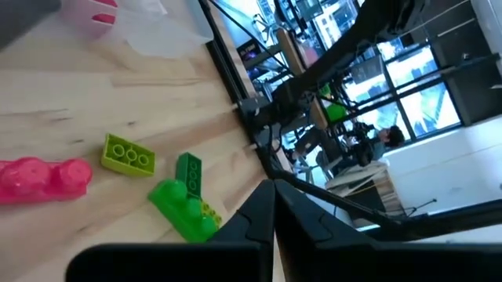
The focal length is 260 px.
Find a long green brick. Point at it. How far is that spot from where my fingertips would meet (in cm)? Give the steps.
Where the fingertips would meet: at (276, 187), depth ≈ 11.0 cm
Long green brick: at (189, 164), depth ≈ 37.1 cm
Ahead = object depth − fingertip depth = 37.1 − 11.0 = 26.1 cm
Right of the fingertips ≈ -10.2 cm
Down from the fingertips ≈ 1.2 cm
Total distance = √(ahead² + right² + down²) = √(26.1² + (-10.2)² + 1.2²) = 28.0 cm
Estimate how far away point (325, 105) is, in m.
2.02
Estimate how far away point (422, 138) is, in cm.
415.6
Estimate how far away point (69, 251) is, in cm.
22.2
